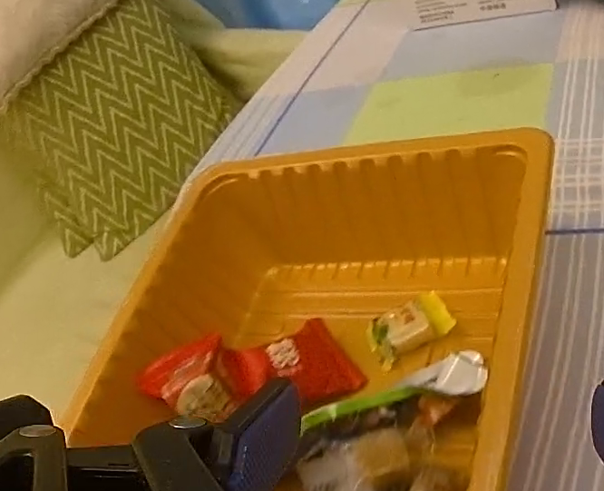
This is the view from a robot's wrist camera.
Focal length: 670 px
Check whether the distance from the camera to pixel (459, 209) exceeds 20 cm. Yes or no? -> Yes
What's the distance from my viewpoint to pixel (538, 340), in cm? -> About 30.9 cm from the camera.
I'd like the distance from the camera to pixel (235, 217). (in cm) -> Depth: 41.3 cm.
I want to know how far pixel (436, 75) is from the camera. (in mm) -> Somewhere near 516 mm.
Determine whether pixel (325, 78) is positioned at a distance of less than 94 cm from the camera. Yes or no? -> Yes
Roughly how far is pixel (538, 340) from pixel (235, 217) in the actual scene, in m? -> It's about 0.195 m.
